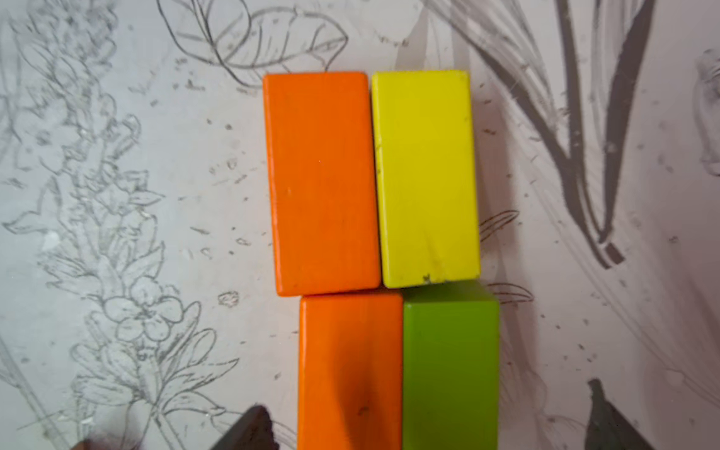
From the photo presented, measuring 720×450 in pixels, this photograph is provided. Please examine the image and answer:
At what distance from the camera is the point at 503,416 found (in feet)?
0.531

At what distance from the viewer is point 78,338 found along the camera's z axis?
0.527ft

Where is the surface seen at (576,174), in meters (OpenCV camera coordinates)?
(0.084, -0.018, 0.153)

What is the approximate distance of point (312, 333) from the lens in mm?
129

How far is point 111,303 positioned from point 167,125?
5.8 centimetres

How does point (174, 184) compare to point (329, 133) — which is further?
point (174, 184)

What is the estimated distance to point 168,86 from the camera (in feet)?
0.501

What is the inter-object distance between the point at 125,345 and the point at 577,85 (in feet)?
0.600

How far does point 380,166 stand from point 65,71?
10.9 cm

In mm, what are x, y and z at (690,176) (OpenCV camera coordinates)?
(135, -18, 152)

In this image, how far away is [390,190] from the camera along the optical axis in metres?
0.125

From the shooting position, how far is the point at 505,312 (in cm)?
15.8

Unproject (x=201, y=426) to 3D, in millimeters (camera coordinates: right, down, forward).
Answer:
(-52, 64, 163)

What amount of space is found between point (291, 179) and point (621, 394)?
0.489 feet

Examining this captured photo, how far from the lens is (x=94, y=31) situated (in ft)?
0.497

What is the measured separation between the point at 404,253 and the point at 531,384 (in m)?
0.081

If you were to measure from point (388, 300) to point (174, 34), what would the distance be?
11.0 centimetres

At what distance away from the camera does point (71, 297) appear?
0.523 feet

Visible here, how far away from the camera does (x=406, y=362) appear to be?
0.129m

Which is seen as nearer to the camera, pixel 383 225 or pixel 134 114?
pixel 383 225

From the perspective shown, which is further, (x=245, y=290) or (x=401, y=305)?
(x=245, y=290)
